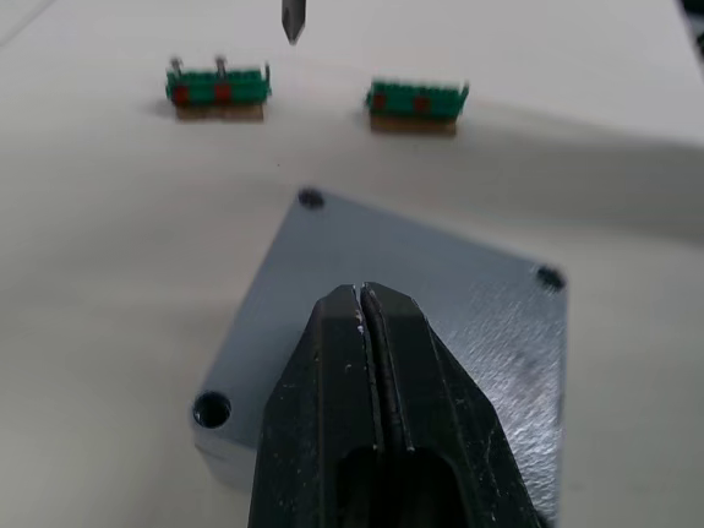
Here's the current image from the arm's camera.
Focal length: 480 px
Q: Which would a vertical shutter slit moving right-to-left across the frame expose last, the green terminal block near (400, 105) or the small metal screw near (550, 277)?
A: the green terminal block
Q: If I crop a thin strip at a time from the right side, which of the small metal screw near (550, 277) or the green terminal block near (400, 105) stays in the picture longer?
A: the green terminal block
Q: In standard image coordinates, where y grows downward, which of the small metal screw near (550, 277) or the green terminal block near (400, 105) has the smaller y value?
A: the green terminal block
